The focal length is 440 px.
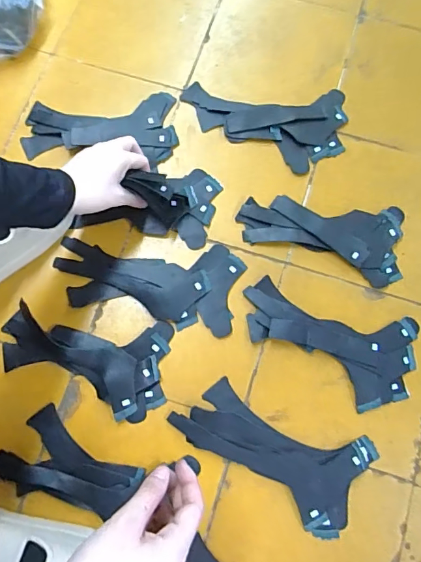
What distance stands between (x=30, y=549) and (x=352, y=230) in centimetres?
48.4

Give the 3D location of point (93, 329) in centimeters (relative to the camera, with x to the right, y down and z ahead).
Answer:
(-14.1, 5.9, 53.3)

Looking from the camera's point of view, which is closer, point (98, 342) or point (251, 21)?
point (98, 342)

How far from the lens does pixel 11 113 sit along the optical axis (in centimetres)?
61.3

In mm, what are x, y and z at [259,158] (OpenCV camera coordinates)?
(64, -162, 584)

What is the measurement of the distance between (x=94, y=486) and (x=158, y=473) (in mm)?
157

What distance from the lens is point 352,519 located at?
0.474 metres

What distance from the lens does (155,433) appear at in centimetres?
49.9

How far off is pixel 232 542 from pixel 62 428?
0.734 feet

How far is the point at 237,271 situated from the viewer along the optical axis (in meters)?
0.543

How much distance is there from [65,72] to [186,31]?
0.182 meters

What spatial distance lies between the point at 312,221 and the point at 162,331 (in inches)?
9.03

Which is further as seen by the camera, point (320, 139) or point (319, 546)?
point (320, 139)

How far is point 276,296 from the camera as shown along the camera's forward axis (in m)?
0.526

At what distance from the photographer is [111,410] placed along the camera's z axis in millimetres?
504

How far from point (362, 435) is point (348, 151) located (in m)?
0.357

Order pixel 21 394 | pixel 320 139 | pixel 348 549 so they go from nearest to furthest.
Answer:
pixel 348 549 < pixel 21 394 < pixel 320 139

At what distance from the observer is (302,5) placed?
63.9 centimetres

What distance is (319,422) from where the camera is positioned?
49.9 centimetres

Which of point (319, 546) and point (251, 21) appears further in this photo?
point (251, 21)

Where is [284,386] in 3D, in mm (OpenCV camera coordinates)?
(85, 121, 510)

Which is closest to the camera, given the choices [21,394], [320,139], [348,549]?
[348,549]

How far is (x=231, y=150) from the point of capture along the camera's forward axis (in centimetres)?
59.0
